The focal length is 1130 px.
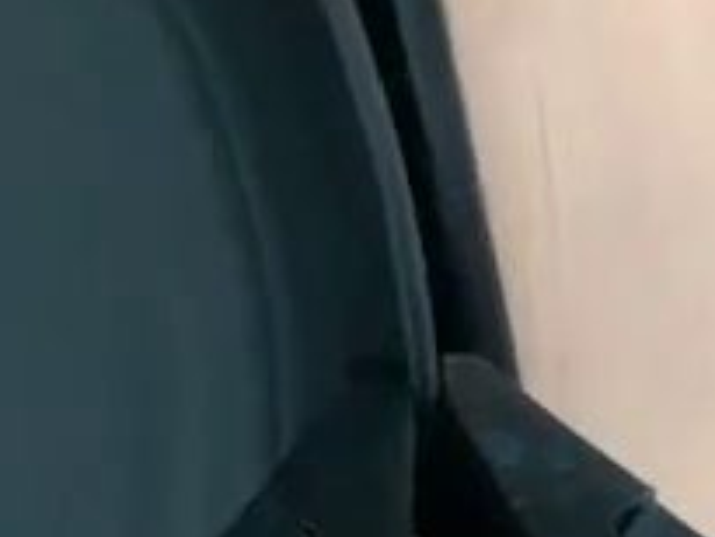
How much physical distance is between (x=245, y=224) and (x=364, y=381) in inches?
1.50

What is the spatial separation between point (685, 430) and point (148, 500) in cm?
11.5

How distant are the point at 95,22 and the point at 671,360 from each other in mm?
127

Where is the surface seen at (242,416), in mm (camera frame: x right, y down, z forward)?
(-13, 17, 131)

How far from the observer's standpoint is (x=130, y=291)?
0.439 feet

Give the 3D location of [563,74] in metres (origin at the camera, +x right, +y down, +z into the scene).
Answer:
(0.038, -0.036, 0.207)

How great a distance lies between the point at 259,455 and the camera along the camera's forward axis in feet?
0.429

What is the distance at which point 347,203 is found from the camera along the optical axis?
0.127m

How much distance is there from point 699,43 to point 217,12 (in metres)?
0.111

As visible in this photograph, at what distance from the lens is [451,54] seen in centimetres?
20.5

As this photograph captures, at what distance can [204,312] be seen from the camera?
132mm

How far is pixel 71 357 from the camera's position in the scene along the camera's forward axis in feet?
0.444

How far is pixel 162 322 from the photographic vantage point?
0.133m

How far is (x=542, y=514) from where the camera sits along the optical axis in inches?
2.89

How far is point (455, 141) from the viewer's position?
206 mm

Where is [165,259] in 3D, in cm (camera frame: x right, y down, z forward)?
(-2.3, -0.1, 13.3)
